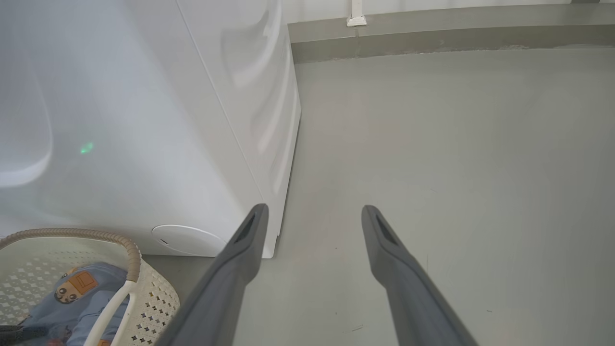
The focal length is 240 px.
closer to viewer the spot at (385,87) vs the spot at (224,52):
the spot at (224,52)
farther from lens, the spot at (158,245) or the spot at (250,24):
the spot at (158,245)
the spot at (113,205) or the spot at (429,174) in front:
the spot at (113,205)
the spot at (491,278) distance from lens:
32 cm
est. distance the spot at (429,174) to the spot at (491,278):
19 cm
